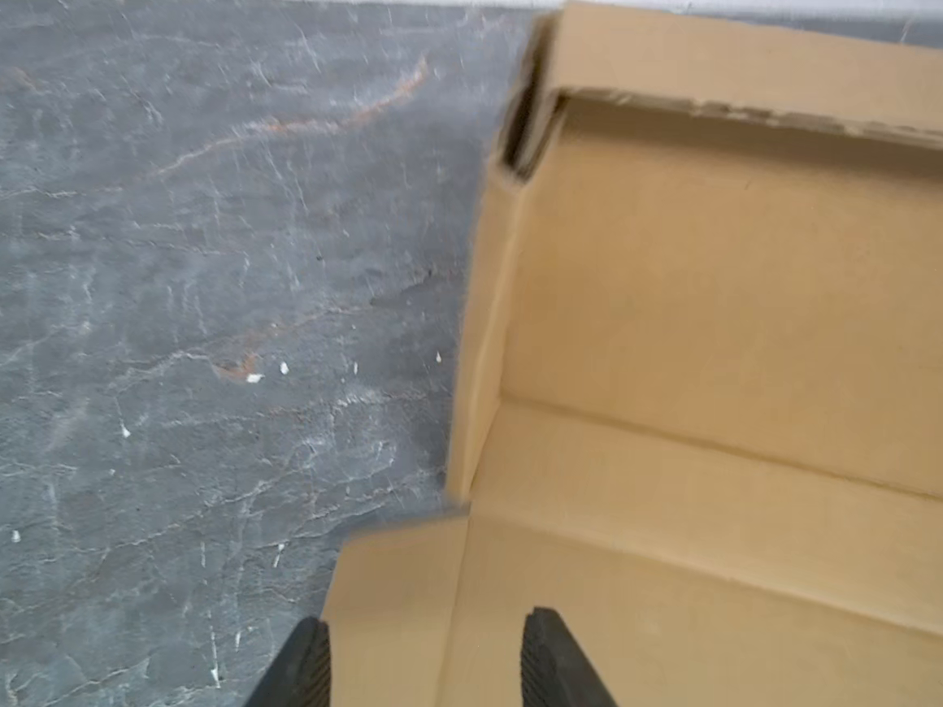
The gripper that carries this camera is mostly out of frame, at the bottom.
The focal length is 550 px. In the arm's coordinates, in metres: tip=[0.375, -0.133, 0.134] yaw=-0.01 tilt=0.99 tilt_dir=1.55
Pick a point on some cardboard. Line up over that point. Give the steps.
Cardboard: pixel (831, 435)
Spot straight below the gripper: (417, 670)
Offset right in the picture ~ 0.158 m
Offset up in the picture ~ 0.071 m
Picture right, in the arm's axes = (cos(yaw), sin(yaw)) = (cos(-0.01), sin(-0.01)) = (1.000, -0.010)
Picture up, in the arm's axes = (-sin(yaw), cos(yaw)) = (0.010, 1.000)
Move = offset right * picture right + offset up * picture up = 0.158 * (1.000, -0.010) + 0.071 * (0.010, 1.000) = (0.159, 0.069) m
Target = tip + move = (0.375, -0.133) + (0.159, 0.069) = (0.534, -0.064) m
Distance to move = sqrt(0.159**2 + 0.069**2) = 0.173 m
Lined up before the move (within 0.02 m)? 0.173 >= 0.02, so no
